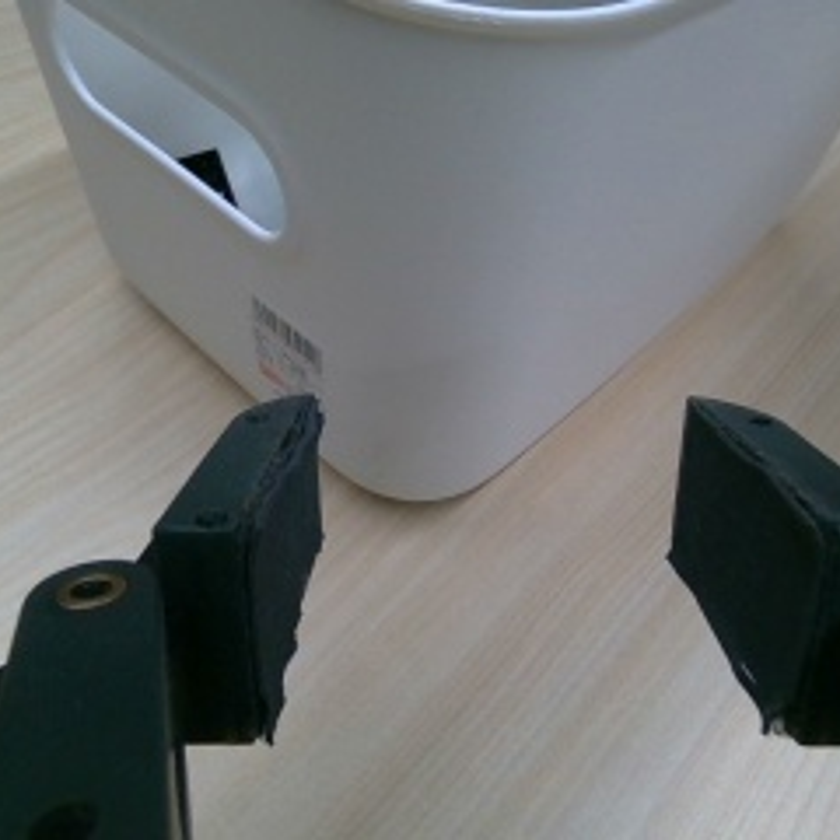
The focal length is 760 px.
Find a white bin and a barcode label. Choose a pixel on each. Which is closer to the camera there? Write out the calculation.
White bin: pixel (516, 166), depth ≈ 12.2 cm
Barcode label: pixel (292, 358), depth ≈ 18.8 cm
Depths: 12.2 < 18.8
Closer: white bin
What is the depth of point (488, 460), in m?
0.207
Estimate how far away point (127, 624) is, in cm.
6.5
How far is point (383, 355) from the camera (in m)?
0.163
